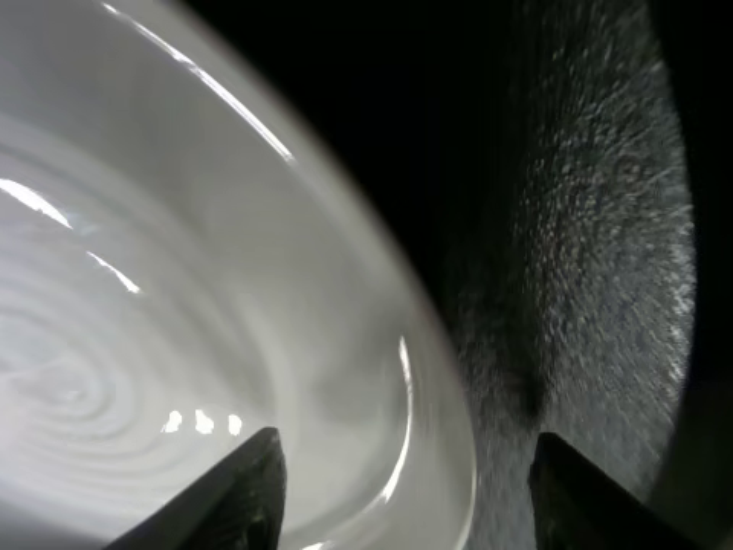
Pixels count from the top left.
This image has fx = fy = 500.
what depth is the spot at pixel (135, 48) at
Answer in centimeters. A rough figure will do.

7 centimeters.

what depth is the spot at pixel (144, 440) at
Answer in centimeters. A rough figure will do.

12 centimeters.

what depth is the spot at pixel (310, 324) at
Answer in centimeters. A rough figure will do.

9 centimeters.

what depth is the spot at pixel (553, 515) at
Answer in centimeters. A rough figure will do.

8 centimeters.

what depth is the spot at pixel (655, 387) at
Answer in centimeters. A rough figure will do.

9 centimeters.

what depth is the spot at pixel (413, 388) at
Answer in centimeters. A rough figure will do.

9 centimeters.

